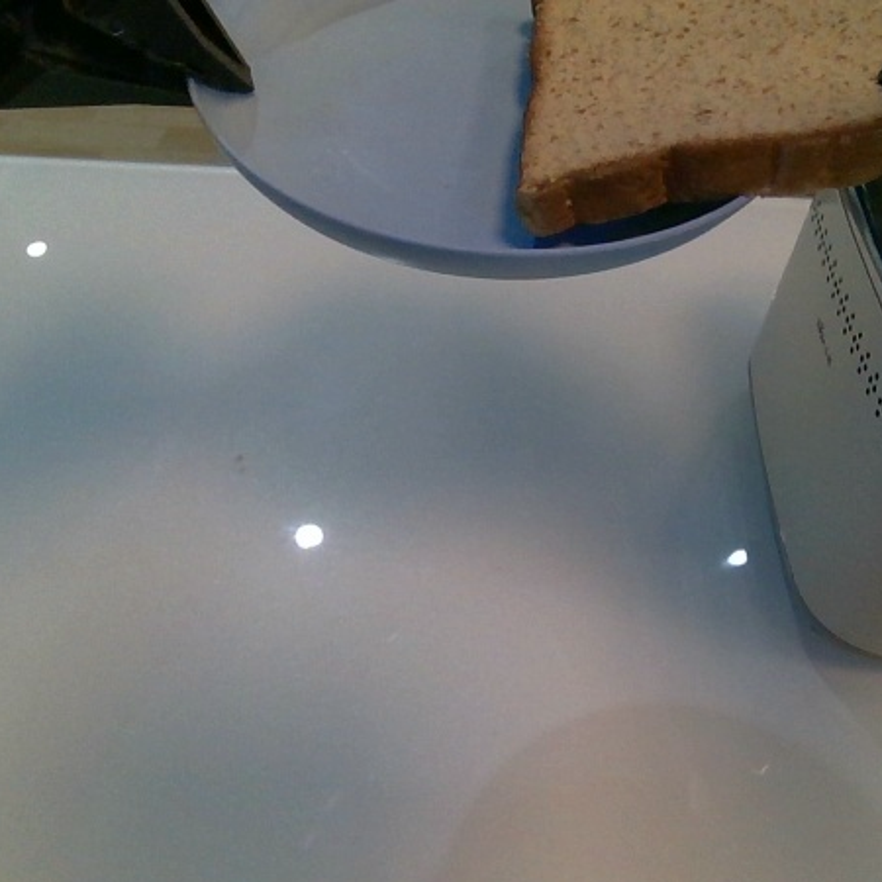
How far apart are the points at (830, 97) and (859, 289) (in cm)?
18.8
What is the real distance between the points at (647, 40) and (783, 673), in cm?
34.3
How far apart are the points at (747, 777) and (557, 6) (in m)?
0.52
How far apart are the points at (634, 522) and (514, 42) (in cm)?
35.9
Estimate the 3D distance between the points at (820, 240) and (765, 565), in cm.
19.3
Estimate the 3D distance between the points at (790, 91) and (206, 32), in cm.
17.2
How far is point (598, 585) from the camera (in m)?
0.49
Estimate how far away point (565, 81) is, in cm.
24.1
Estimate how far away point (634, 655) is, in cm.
45.8
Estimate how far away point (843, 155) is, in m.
0.20
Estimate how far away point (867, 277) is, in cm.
35.7
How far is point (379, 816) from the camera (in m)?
0.38
